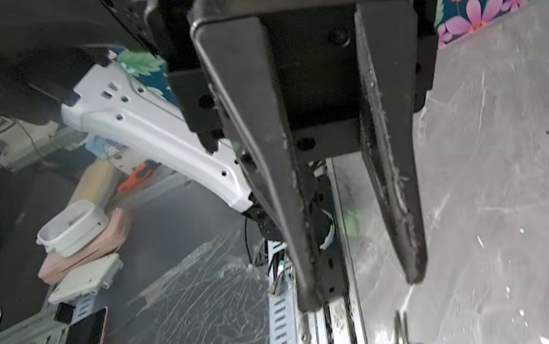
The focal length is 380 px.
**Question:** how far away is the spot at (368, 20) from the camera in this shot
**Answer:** About 11.6 centimeters from the camera.

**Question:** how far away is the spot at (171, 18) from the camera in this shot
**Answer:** About 13.9 centimeters from the camera.

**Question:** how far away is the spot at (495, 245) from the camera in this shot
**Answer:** About 41.2 centimeters from the camera.

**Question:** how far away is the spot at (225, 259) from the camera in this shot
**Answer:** About 66.5 centimeters from the camera.

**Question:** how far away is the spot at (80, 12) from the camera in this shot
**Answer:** About 26.9 centimeters from the camera.

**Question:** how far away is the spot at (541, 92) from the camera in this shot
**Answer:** About 47.4 centimeters from the camera.

